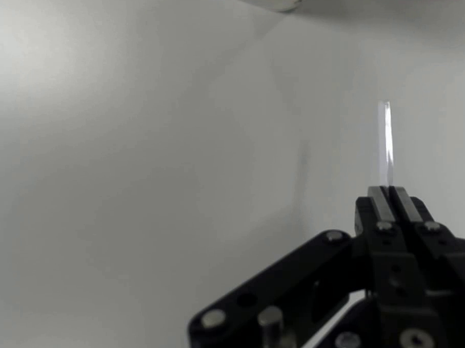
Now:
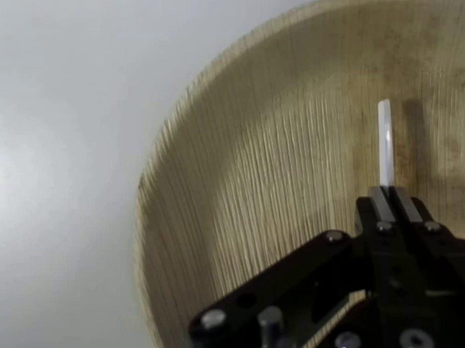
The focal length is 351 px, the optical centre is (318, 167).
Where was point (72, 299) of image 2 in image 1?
out of view
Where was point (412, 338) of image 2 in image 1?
on the gripper
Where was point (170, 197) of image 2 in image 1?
out of view
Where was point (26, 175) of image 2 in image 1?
out of view
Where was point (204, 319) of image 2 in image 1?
on the gripper
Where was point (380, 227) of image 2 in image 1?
on the gripper
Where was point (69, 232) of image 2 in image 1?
out of view
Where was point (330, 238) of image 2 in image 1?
on the gripper
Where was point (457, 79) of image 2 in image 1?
out of view
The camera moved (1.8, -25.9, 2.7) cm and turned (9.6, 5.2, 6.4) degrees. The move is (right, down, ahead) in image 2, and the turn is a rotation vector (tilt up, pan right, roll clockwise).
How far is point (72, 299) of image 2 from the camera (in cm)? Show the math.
In image 1: out of view, so can't triangulate
Estimated depth ≈ 19.8 cm
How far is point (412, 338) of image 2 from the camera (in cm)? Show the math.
In image 1: it moves with the camera, so can't triangulate
Estimated depth ≈ 7.2 cm
